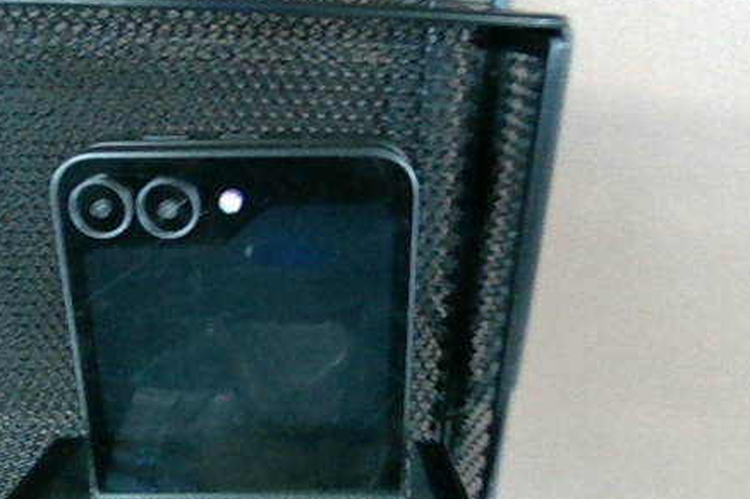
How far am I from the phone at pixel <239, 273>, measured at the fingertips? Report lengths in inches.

2.3 inches

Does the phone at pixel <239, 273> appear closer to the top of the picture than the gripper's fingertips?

yes

